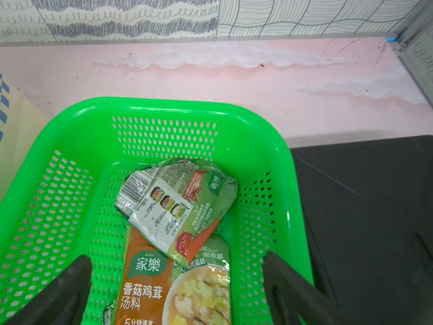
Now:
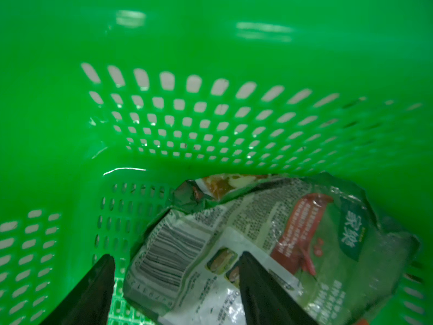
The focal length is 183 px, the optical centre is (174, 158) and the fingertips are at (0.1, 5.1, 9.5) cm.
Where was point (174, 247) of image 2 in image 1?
[136, 183]
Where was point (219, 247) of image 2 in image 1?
[155, 185]
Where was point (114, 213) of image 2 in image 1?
[115, 182]
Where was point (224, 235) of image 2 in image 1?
[157, 180]
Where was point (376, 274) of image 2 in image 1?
[225, 201]
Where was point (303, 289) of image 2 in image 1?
[193, 207]
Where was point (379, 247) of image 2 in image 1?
[227, 190]
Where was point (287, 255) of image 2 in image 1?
[188, 195]
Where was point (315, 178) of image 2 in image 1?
[199, 162]
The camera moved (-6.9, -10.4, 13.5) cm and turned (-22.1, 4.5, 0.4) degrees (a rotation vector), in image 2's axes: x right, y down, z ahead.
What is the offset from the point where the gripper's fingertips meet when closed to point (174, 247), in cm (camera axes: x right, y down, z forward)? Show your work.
In image 1: (136, 183)
Lens distortion: small
Without the rotation = (136, 183) rotated by (22.1, -4.5, -0.4) degrees = (119, 111)
Disparity in y = 111 - 247 = -136 px
Pixels from centre = 111 - 158 = -47 px
Depth = (focal length * move down - pixels from centre * move ahead) / disparity = (183 * (-10.4) - (-47) * 13.5) / (-136) = (-1903.2 - (-634.5)) / (-136) = -1268.7 / (-136) = 9.3 cm
Right of the camera ~ 0.0 cm
Down from the camera ~ 4.3 cm
Offset = (right, down, depth) - fingertips = (0.0, 4.3, 9.3) - (0.1, 5.1, 9.5) = (-0.1, -0.8, -0.2) cm
Would closing now pinch that exact spot? yes
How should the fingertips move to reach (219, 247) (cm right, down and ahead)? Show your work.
In image 1: (155, 185)
Lens distortion: small
Without the rotation = (155, 185) rotated by (22.1, -4.5, -0.4) degrees = (140, 113)
Disparity in y = 113 - 247 = -134 px
Pixels from centre = 113 - 158 = -45 px
Depth = (focal length * move down - pixels from centre * move ahead) / disparity = (183 * (-10.4) - (-45) * 13.5) / (-134) = (-1903.2 - (-607.5)) / (-134) = -1295.7 / (-134) = 9.7 cm
Right of the camera ~ 2.4 cm
Down from the camera ~ 4.4 cm
Offset = (right, down, depth) - fingertips = (2.4, 4.4, 9.7) - (0.1, 5.1, 9.5) = (2.3, -0.7, 0.2) cm
Would closing now pinch that exact spot? maybe
